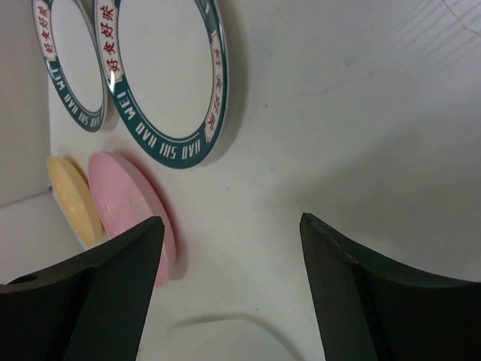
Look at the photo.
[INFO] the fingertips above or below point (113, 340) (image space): Above.
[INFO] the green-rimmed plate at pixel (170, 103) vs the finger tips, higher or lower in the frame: Higher.
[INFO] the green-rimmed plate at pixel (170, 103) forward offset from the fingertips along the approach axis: 13.8 cm.
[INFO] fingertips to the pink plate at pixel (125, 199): 31.4 cm.
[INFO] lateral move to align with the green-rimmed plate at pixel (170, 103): Left: 5.6 cm.
